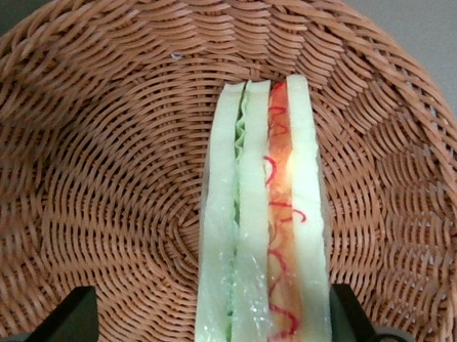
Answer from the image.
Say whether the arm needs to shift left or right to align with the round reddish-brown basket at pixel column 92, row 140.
My answer: left.
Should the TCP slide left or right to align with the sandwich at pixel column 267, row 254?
Pretty sure it's right.
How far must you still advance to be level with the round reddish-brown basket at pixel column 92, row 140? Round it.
About 0.09 m, forward only.
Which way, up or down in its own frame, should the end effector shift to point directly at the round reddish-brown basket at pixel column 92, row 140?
You'd move up.
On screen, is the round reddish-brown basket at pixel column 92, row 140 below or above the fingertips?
The round reddish-brown basket at pixel column 92, row 140 appears above the fingertips in the frame.
